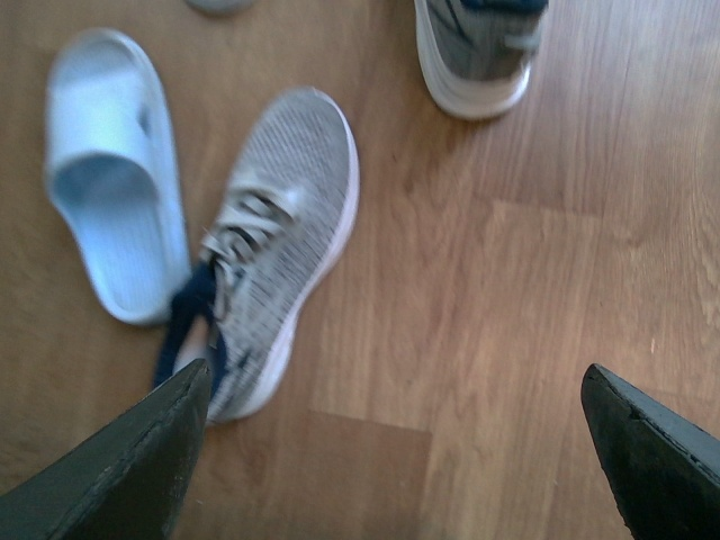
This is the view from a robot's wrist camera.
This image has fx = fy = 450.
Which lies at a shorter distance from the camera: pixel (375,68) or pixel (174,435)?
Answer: Pixel (174,435) is nearer.
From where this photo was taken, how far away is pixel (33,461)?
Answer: 39.8 centimeters.
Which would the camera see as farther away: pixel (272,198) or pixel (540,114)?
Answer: Pixel (540,114), by depth.
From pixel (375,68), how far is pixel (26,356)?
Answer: The distance is about 39.5 centimeters.
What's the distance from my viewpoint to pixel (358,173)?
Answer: Close to 36.4 centimeters.
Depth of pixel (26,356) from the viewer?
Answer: Close to 39.6 centimeters.
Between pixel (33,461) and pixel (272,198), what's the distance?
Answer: ~33.3 centimeters
